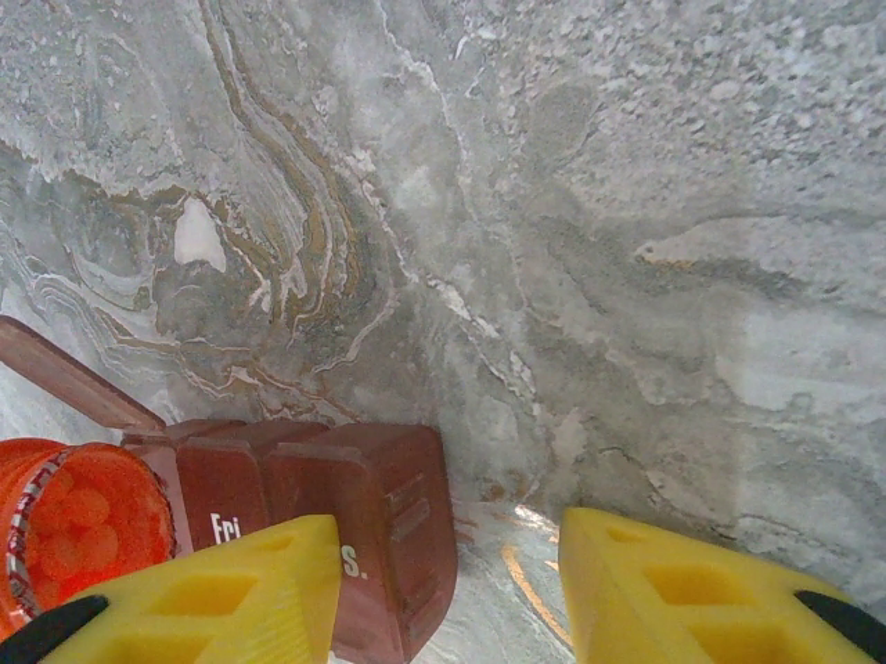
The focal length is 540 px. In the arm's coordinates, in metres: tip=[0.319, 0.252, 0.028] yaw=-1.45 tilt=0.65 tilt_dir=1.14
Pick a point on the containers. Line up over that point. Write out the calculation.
Containers: pixel (367, 519)
Spot straight below the gripper: (486, 509)
Offset right in the picture ≈ -0.011 m
Offset up in the picture ≈ 0.004 m
Picture right, in the arm's axes = (cos(yaw), sin(yaw)) = (cos(-1.45), sin(-1.45)) = (0.121, -0.993)
Picture up, in the arm's axes = (-sin(yaw), cos(yaw)) = (0.993, 0.121)
Move = offset right * picture right + offset up * picture up = -0.011 * (0.121, -0.993) + 0.004 * (0.993, 0.121) = (0.003, 0.011) m
New position = tip + move = (0.319, 0.252) + (0.003, 0.011) = (0.322, 0.263) m
Distance to move = sqrt(0.003^2 + 0.011^2) = 0.011 m
Lined up to begin with (within 0.02 m)? 0.011 < 0.02, so yes
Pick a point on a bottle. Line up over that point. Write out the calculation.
Bottle: pixel (43, 477)
Spot straight below the gripper: (486, 509)
Offset right in the picture ≈ -0.071 m
Offset up in the picture ≈ 0.008 m
Picture right, in the arm's axes = (cos(yaw), sin(yaw)) = (cos(-1.45), sin(-1.45)) = (0.121, -0.993)
Picture up, in the arm's axes = (-sin(yaw), cos(yaw)) = (0.993, 0.121)
Move = offset right * picture right + offset up * picture up = -0.071 * (0.121, -0.993) + 0.008 * (0.993, 0.121) = (-0.001, 0.071) m
New position = tip + move = (0.319, 0.252) + (-0.001, 0.071) = (0.318, 0.323) m
Distance to move = sqrt((-0.001)^2 + 0.071^2) = 0.071 m
Lined up to begin with (within 0.02 m)? 0.071 >= 0.02, so no
